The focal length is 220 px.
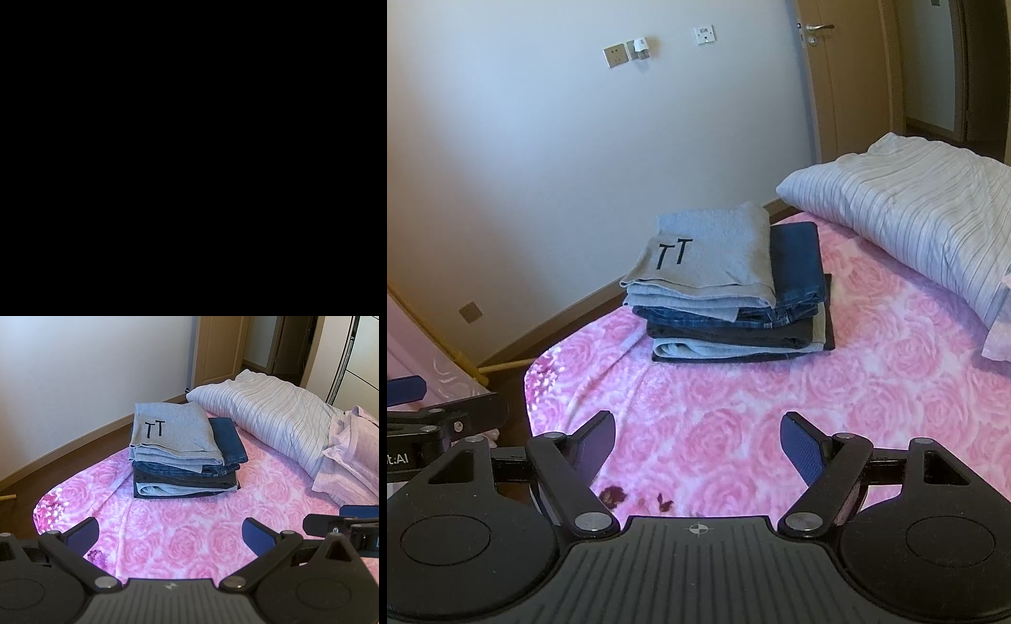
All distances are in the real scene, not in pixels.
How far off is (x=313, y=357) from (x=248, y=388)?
1466mm

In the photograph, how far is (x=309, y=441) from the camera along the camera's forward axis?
752 millimetres

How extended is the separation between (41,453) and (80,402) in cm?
46.5

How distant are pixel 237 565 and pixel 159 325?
170.8 cm

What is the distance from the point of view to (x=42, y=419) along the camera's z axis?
1197 mm

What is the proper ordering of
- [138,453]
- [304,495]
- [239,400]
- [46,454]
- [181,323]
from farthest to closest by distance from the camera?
[181,323] > [46,454] > [239,400] > [304,495] > [138,453]

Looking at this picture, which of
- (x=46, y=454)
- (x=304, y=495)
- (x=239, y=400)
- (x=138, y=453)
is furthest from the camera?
(x=46, y=454)

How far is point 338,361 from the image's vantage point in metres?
1.61

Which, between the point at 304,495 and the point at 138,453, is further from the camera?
the point at 304,495

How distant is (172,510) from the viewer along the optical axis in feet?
2.05

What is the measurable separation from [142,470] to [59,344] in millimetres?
1082

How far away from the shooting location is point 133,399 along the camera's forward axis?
1.74 m

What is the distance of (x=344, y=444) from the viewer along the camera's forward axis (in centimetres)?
64.5

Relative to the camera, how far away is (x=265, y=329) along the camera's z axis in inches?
120.62

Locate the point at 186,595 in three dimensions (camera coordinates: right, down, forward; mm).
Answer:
(0, 36, 57)

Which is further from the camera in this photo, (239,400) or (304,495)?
(239,400)

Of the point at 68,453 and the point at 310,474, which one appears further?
the point at 68,453

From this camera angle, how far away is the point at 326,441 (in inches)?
30.82

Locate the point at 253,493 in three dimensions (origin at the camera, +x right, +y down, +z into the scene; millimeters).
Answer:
(210, 75, 703)

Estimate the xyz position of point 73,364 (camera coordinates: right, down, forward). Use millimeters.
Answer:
(-726, -684, 1150)

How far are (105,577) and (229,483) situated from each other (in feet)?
1.92

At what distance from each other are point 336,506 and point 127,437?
5.016 ft

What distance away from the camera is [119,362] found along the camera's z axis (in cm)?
142.2
